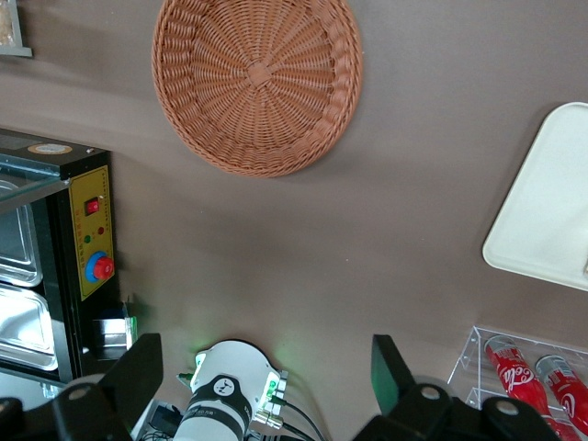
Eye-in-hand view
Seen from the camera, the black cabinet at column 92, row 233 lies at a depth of 0.613 m.
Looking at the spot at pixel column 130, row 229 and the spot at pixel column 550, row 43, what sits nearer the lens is the spot at pixel column 550, row 43.
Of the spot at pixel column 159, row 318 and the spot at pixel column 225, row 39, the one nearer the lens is the spot at pixel column 225, row 39.
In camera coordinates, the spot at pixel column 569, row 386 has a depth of 0.581 m.
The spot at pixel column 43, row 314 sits 0.648 m from the camera.
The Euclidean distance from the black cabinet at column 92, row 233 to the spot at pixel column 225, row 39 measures 0.391 m.
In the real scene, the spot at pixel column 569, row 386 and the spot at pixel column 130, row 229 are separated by 0.813 m, point to point.
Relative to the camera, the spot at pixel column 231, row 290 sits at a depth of 0.702 m.
